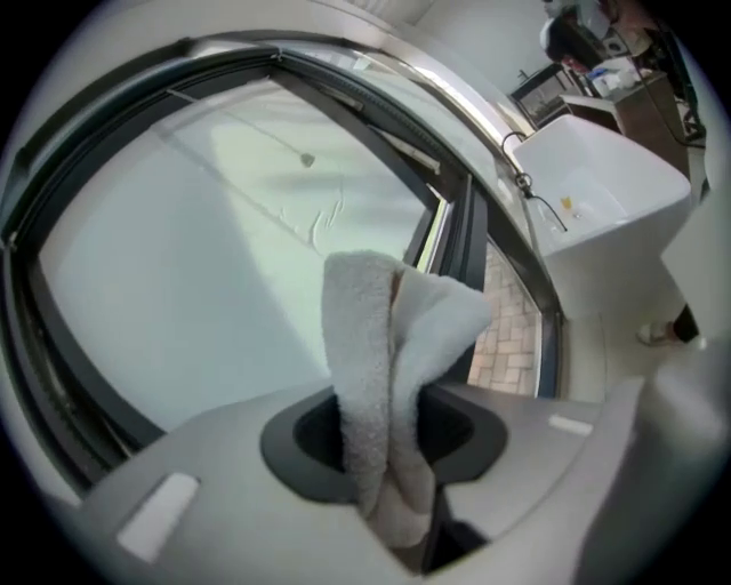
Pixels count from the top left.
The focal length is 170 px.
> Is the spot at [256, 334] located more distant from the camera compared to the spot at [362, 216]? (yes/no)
no
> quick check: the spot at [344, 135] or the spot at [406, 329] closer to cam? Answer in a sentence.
The nearer one is the spot at [406, 329].
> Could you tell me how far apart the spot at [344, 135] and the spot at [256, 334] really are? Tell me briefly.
Looks like 55.0 centimetres.
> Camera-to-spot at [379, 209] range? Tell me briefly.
37.6 centimetres or so.
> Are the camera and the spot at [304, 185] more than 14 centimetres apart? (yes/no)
yes
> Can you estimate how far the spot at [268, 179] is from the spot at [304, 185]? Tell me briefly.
Roughly 6.6 centimetres in a straight line.
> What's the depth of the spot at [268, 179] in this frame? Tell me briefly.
Maybe 24.9 centimetres.
